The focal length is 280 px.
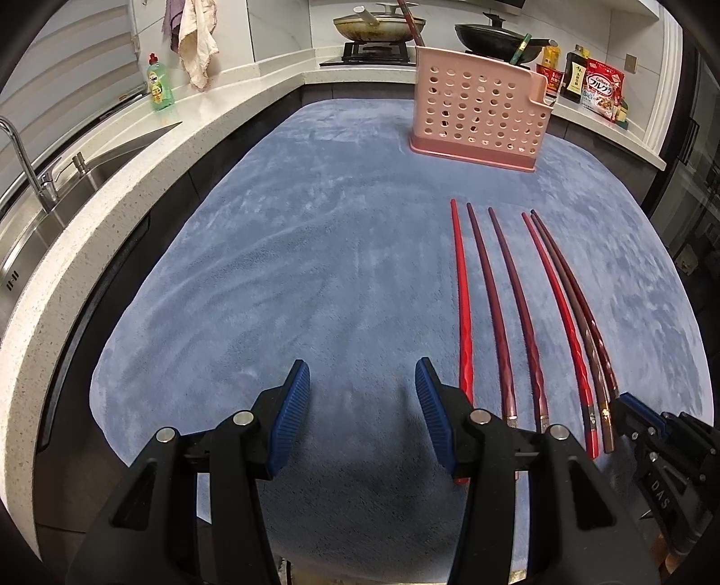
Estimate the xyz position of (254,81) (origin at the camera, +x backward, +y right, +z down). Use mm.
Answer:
(-558, -295, -582)

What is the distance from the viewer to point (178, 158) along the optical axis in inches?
10.70

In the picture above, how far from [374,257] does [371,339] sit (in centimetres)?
6.9

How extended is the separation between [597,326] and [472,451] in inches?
7.83

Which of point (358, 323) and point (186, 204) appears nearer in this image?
point (358, 323)

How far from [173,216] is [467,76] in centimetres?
40.5

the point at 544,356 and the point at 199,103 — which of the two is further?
the point at 199,103

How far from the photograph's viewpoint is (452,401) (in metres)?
0.088

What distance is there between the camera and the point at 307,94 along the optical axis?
24.91 inches

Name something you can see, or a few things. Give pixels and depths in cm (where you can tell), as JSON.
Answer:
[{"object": "green dish soap bottle", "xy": [160, 83]}, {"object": "holder", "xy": [476, 112], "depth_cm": 26.2}, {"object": "steel sink", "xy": [67, 189]}]

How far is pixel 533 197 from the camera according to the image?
0.272 metres

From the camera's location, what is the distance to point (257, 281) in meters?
0.200

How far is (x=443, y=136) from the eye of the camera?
0.984ft

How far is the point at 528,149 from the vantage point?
0.948 feet

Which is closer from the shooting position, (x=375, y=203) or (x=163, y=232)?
(x=375, y=203)

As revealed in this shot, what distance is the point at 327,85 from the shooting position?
0.608m

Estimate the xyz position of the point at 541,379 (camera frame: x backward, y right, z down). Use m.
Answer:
(-0.146, 0.117, 0.057)

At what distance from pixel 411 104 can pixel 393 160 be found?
11.51 inches
